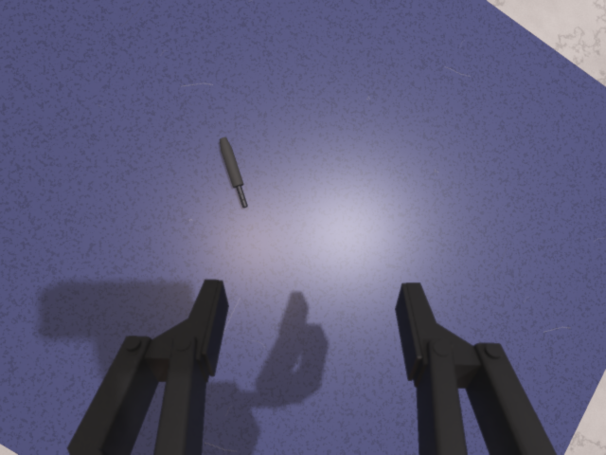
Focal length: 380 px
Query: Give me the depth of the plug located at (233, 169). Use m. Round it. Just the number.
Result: 0.23
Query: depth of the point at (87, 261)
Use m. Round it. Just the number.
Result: 0.22
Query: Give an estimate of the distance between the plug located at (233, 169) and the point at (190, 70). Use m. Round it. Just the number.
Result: 0.07
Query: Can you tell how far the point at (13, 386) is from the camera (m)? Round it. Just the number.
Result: 0.21
